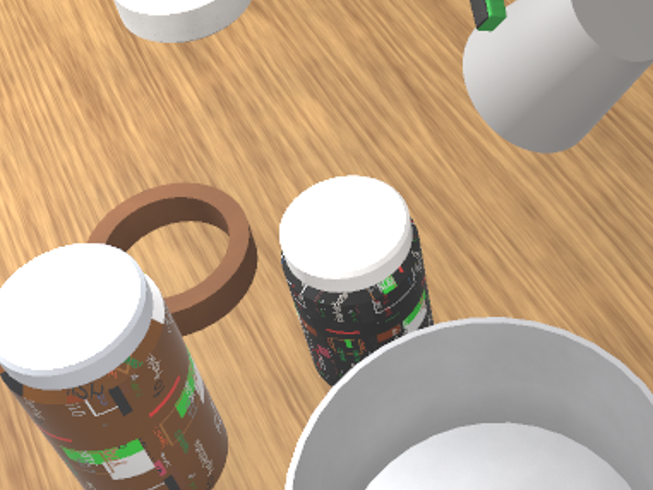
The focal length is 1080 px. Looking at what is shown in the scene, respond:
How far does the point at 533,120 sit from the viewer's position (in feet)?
1.597

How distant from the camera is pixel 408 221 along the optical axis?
527 millimetres

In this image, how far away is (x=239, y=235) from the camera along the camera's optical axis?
656 mm

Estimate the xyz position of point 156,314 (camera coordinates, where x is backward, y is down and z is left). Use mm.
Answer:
(-495, 30, 74)

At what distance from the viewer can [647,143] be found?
2.222 feet

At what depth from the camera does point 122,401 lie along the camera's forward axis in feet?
1.601

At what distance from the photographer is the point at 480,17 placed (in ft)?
1.538

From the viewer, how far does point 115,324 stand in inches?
18.65

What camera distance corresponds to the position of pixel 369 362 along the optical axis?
50.2 centimetres

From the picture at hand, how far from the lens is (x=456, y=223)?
2.178 ft
